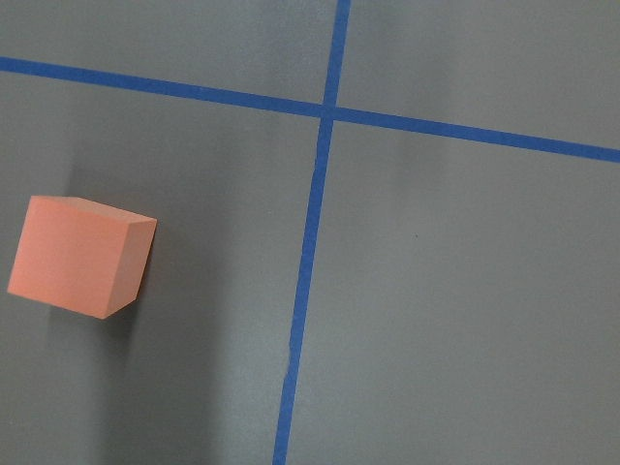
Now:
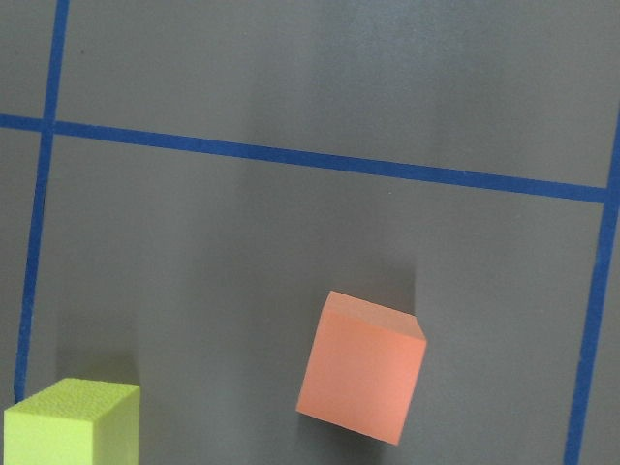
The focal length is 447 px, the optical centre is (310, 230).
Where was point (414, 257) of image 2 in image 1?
[153, 165]
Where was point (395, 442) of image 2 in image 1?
[102, 316]
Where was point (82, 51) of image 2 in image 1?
out of view
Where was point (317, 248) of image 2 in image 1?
[61, 157]
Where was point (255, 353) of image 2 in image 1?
[2, 259]
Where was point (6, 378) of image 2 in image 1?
out of view
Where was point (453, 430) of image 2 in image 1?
[193, 323]
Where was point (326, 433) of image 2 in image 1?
[75, 333]
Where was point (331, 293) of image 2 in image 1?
[72, 197]
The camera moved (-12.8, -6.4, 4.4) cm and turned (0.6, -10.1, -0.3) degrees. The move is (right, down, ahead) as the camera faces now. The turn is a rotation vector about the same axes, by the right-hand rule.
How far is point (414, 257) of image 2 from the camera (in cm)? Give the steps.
Same point in image 1: (153, 165)
Lens distortion: small
With the camera's turn undone = (153, 165) rotated by (-0.6, 10.1, 0.3) degrees = (238, 172)
Shift in x = 238 - 414 = -176 px
Pixels from centre = 238 - 310 = -72 px
Depth = (focal length · move right - pixels from centre · move ahead) / shift = (447 · (-12.8) - (-72) · 4.4) / (-176) = (-5721.6 - (-316.8)) / (-176) = -5404.8 / (-176) = 30.7 cm
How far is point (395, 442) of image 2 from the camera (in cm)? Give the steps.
Same point in image 1: (102, 316)
Lens distortion: small
With the camera's turn undone = (102, 316) rotated by (-0.6, 10.1, 0.3) degrees = (191, 315)
Shift in x = 191 - 395 = -204 px
Pixels from centre = 191 - 310 = -119 px
Depth = (focal length · move right - pixels from centre · move ahead) / shift = (447 · (-12.8) - (-119) · 4.4) / (-204) = (-5721.6 - (-523.6)) / (-204) = -5198 / (-204) = 25.5 cm
